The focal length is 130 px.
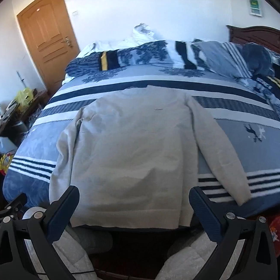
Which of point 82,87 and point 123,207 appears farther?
point 82,87

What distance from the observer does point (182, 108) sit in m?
0.463

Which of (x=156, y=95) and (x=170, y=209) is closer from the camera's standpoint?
(x=170, y=209)

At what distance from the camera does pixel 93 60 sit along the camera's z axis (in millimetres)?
911

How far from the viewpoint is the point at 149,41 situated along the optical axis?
3.073 feet

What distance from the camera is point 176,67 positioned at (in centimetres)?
84.1

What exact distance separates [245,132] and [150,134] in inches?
15.52

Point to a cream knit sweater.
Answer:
(134, 149)

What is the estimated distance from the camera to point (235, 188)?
28.2 centimetres

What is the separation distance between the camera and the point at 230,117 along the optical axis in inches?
18.47

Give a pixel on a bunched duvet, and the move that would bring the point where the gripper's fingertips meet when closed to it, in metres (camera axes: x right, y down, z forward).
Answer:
(180, 54), offset (0.308, -0.690, 0.679)

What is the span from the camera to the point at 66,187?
13.03 inches

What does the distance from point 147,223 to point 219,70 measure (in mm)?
965

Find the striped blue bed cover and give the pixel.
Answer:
(255, 146)

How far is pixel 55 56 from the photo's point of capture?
1.572m

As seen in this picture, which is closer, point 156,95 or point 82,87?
point 156,95

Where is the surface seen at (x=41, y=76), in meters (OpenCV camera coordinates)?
(-1.885, -1.272, 1.816)

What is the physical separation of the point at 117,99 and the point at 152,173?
404 millimetres

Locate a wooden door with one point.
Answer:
(48, 41)

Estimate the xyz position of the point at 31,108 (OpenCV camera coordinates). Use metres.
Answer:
(-1.379, -0.434, 1.243)

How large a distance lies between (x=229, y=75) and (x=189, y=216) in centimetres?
92.3
